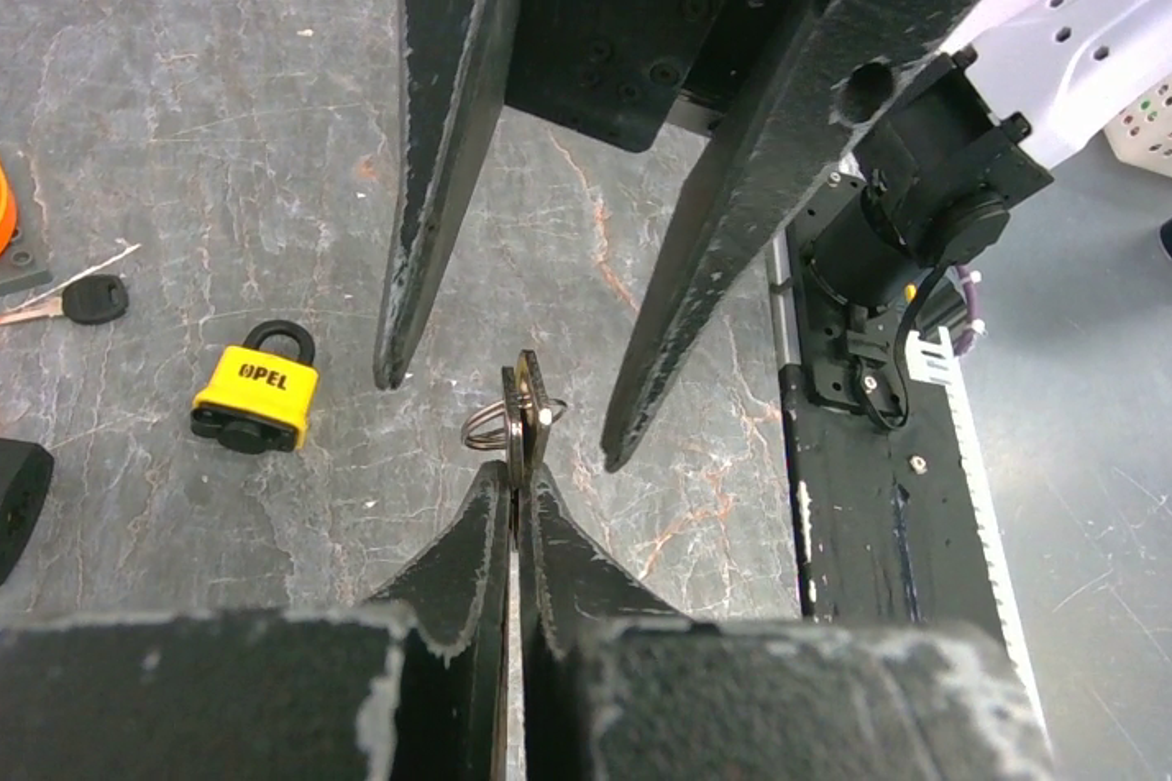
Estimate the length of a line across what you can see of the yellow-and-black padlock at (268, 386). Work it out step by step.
Actual span ≈ 4.3 cm
Endpoints: (214, 375), (310, 396)
Span in the image = √((310 - 214)² + (396 - 375)²) = 98 px
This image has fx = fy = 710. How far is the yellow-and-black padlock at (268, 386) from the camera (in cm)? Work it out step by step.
Depth = focal length × actual span / span in the image = 710 × 4.3 / 98 = 31.2 cm
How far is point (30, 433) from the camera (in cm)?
31.5
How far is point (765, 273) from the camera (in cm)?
46.8
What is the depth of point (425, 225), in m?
0.125
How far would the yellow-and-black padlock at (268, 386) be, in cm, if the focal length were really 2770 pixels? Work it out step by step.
Depth = focal length × actual span / span in the image = 2770 × 4.3 / 98 = 121.5 cm
